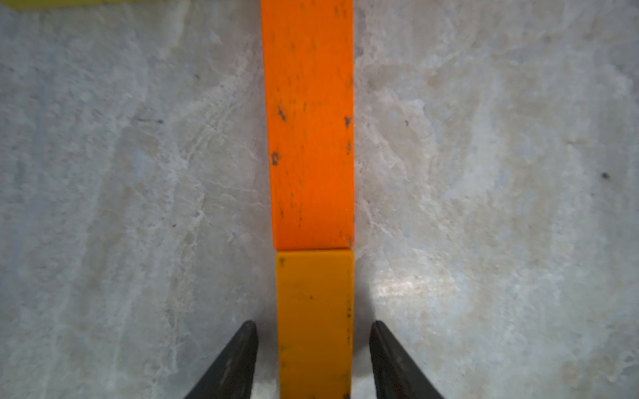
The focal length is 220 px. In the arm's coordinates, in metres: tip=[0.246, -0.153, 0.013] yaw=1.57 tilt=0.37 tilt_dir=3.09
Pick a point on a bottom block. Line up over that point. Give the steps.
Bottom block: pixel (315, 293)
Spot straight below the gripper: (315, 329)
Gap right in the picture: about 0.000 m
Gap up in the picture: about 0.021 m
Picture right, in the arm's axes = (cos(yaw), sin(yaw)) = (cos(1.57), sin(1.57)) = (0.001, 1.000)
Picture up, in the arm's axes = (-sin(yaw), cos(yaw)) = (-1.000, 0.001)
Move = gap right * picture right + gap up * picture up = 0.000 * (0.001, 1.000) + 0.021 * (-1.000, 0.001) = (-0.021, 0.000) m
New position = tip + move = (0.246, -0.153) + (-0.021, 0.000) = (0.225, -0.153) m
Distance to move = sqrt((-0.021)^2 + 0.000^2) = 0.021 m
Lined up already (within 0.02 m)? 0.021 >= 0.02, so no
